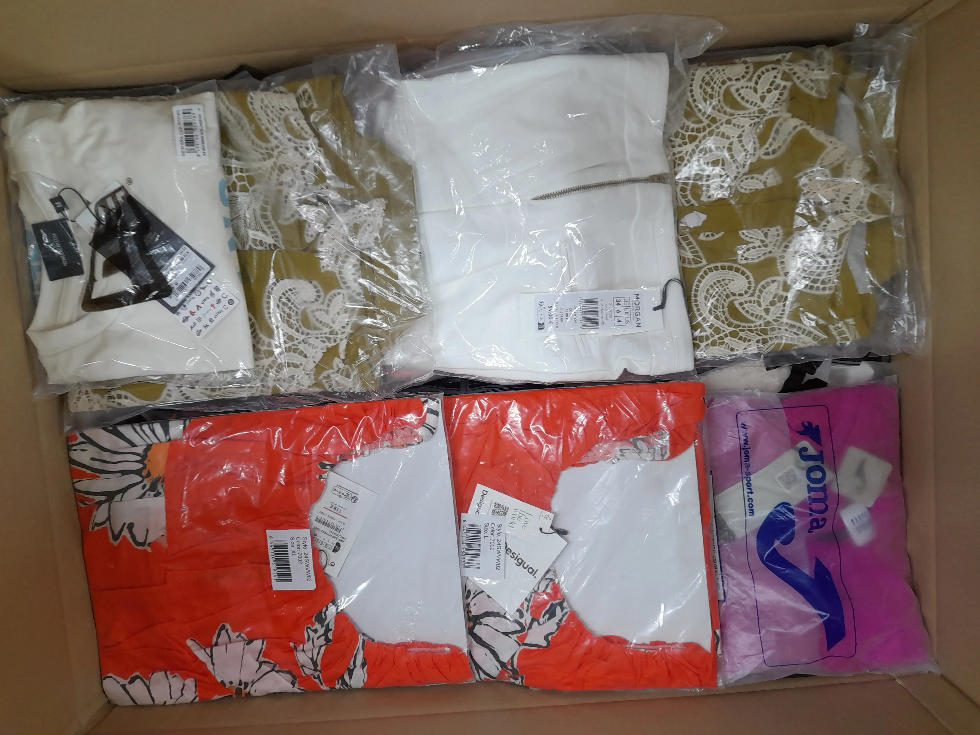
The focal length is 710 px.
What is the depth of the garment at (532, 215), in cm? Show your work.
Opposite edges: (552, 56), (552, 381)
Real span ≈ 26.5 cm
Span in pixels = 381 − 56 = 325 px
Depth = focal length × real span / span in pixels = 710 × 26.5 / 325 = 57.9 cm
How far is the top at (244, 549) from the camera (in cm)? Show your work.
Opposite edges: (85, 565), (456, 529)
Real span ≈ 32.6 cm
Span in pixels = √((456 − 85)² + (565 − 529)²) = 373 px
Depth = focal length × real span / span in pixels = 710 × 32.6 / 373 = 62.1 cm
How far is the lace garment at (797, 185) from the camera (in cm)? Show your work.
Opposite edges: (782, 51), (782, 349)
Real span ≈ 24.1 cm
Span in pixels = 349 − 51 = 298 px
Depth = focal length × real span / span in pixels = 710 × 24.1 / 298 = 57.4 cm
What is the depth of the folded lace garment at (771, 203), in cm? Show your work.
Opposite edges: (785, 50), (785, 350)
Real span ≈ 24.3 cm
Span in pixels = 350 − 50 = 300 px
Depth = focal length × real span / span in pixels = 710 × 24.3 / 300 = 57.5 cm
